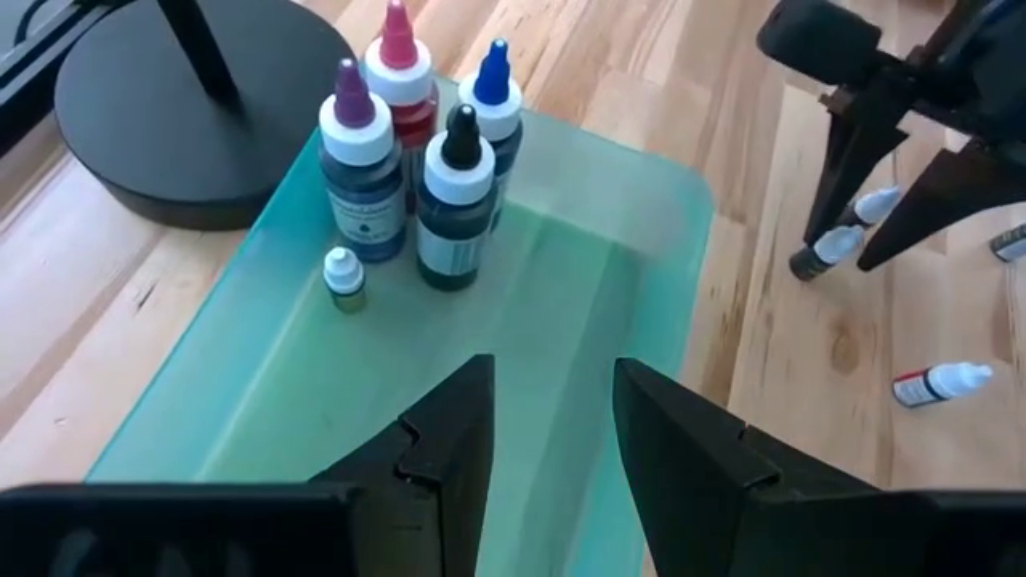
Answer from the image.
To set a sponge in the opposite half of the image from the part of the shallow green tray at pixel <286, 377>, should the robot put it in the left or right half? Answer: Right
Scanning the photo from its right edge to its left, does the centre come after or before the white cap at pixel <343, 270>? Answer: Before
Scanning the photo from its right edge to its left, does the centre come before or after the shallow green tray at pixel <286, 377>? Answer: Before
